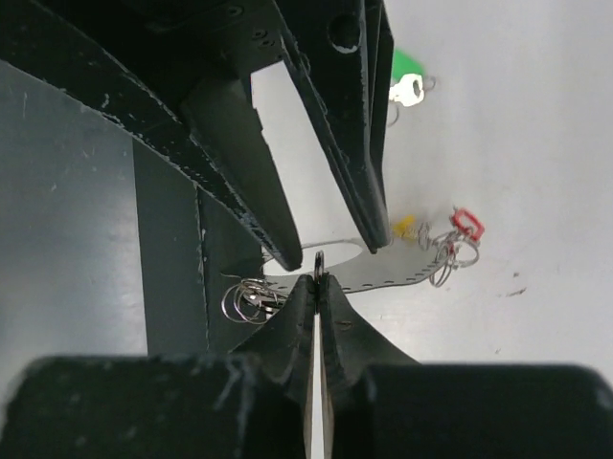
What's the depth of the surface at x=246, y=191 in this frame?
Roughly 13.9 cm
What depth would a depth sensor at the camera report for the surface at x=557, y=145?
Roughly 34.9 cm
How far is the surface at x=495, y=156 from me, looking through this camera?
Roughly 35.9 cm
Report the depth value at the surface at x=363, y=256.
Roughly 38.1 cm
Compute the depth of the surface at x=469, y=73 in camera coordinates.
Roughly 36.0 cm
Determine whether the surface at x=102, y=344 is positioned at a distance of less than 20 cm from the camera.
No
Between the surface at x=363, y=256 and the surface at x=557, y=145, what's the distance?
Roughly 19.5 cm
